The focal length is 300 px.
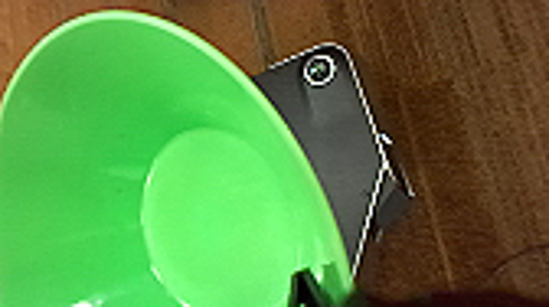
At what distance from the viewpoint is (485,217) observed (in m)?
0.653

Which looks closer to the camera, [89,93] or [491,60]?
[89,93]

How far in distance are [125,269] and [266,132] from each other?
0.127 m

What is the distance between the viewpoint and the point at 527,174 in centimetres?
62.6

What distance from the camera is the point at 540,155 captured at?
618 mm

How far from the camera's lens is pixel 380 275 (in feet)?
2.407

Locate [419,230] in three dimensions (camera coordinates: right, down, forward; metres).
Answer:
(0.348, 0.184, 0.703)

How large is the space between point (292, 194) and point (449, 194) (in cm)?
67.6

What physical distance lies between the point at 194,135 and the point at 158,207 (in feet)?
0.164

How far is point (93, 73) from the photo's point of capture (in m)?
0.157

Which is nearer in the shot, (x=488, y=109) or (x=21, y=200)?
(x=21, y=200)

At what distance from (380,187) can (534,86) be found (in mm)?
450

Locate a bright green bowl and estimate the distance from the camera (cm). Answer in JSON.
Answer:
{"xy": [165, 187], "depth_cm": 17.9}

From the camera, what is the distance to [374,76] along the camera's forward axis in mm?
755

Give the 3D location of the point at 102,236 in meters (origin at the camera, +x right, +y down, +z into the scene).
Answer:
(-0.104, 0.051, 0.180)

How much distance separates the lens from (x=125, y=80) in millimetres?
162

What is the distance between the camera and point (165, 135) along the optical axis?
18.0cm

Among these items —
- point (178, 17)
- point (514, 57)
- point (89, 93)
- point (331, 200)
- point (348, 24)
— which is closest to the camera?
point (89, 93)
